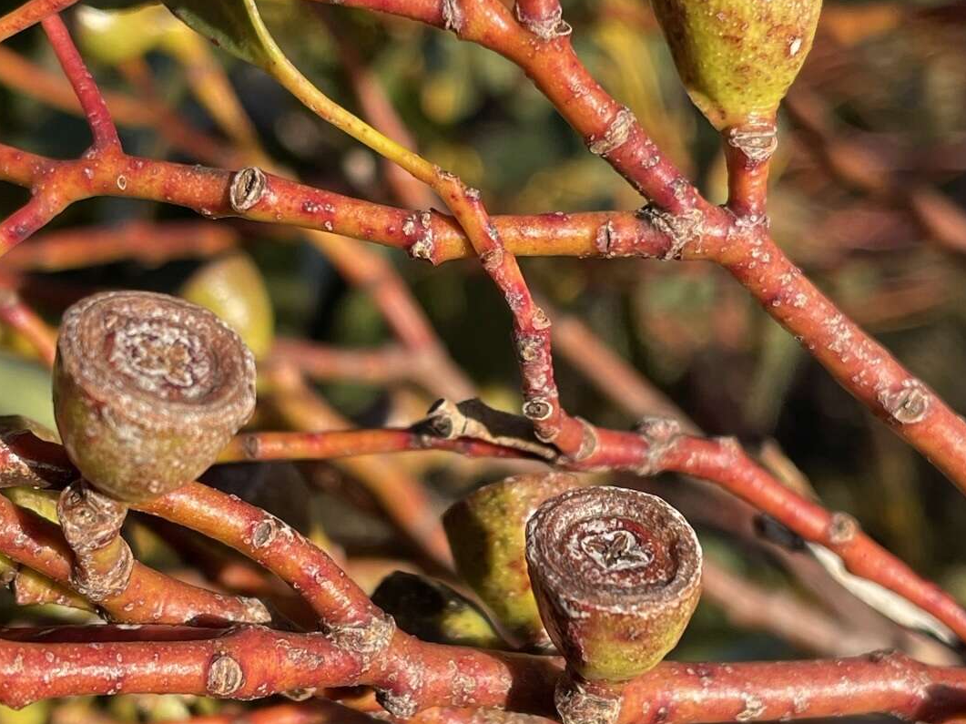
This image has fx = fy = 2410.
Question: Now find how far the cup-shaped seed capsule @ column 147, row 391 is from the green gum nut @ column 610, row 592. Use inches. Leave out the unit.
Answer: 1.1

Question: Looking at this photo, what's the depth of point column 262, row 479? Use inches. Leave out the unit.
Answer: 6.8

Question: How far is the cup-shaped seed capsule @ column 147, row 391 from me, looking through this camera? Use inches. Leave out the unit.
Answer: 5.1

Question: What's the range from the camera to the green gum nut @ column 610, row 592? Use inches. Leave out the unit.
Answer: 5.4

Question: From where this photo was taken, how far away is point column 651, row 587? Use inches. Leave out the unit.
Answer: 5.5

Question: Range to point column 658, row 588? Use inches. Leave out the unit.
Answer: 5.4

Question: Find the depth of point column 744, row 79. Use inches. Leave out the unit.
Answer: 5.9

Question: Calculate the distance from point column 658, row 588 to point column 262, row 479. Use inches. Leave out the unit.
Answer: 1.7

